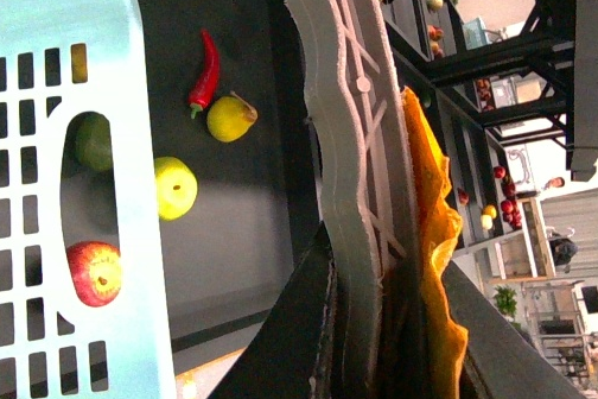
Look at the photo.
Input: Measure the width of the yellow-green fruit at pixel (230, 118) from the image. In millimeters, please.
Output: Roughly 66 mm.
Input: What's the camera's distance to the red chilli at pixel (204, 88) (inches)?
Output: Maybe 29 in.
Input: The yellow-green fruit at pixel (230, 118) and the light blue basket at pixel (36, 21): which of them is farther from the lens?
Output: the yellow-green fruit
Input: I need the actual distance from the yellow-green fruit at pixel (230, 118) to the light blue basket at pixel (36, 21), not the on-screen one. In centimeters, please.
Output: 45 cm or so.
